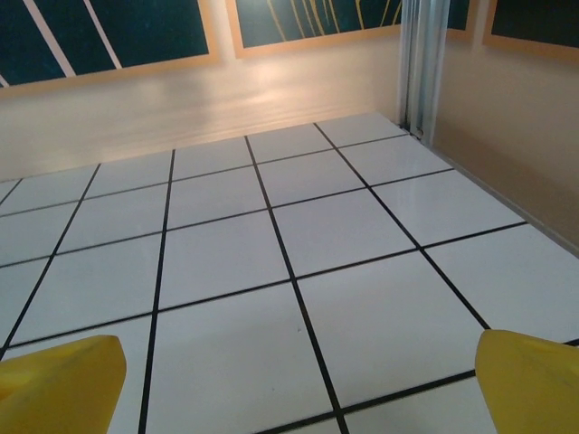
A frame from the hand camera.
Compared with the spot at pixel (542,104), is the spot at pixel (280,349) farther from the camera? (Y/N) N.
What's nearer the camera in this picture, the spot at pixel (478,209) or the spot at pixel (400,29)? The spot at pixel (478,209).
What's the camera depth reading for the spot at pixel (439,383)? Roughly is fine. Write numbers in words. Seven inches.
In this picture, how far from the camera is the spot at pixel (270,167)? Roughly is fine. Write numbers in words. Sixteen inches.
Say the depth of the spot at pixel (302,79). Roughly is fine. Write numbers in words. Nineteen inches.
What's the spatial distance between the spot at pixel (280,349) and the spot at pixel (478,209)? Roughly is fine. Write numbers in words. Eight inches.
